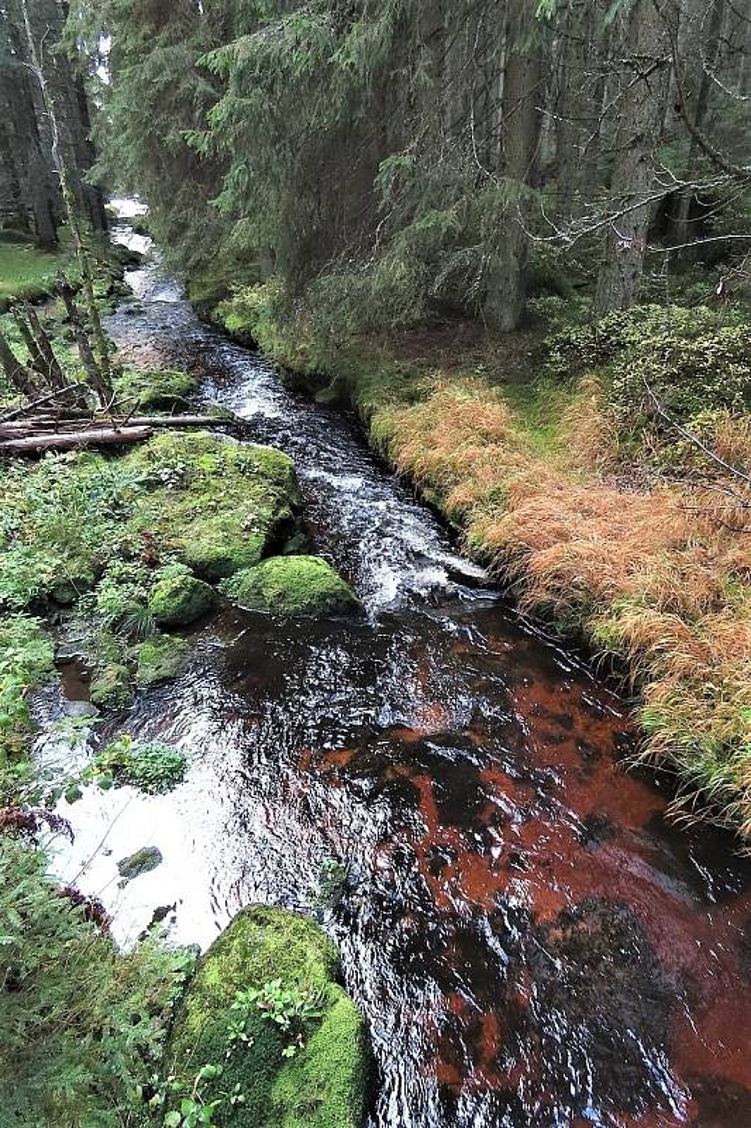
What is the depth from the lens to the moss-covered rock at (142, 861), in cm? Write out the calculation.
Opposite edges: (118, 873), (161, 852)
Physical size across the line of sight: about 32.1 cm
Size in pixels = sqrt((161 - 118)^2 + (873 - 852)^2) = 48 px
Focal length: about 620 px
Distance from the camera = focal length * physical size / size in pixels = 620 * 32.1 / 48 = 414.6 cm
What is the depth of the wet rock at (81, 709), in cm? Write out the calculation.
Opposite edges: (63, 711), (98, 711)
Physical size across the line of sight: about 30.0 cm
Size in pixels = 98 - 63 = 35 px
Distance from the camera = focal length * physical size / size in pixels = 620 * 30.0 / 35 = 531.4 cm
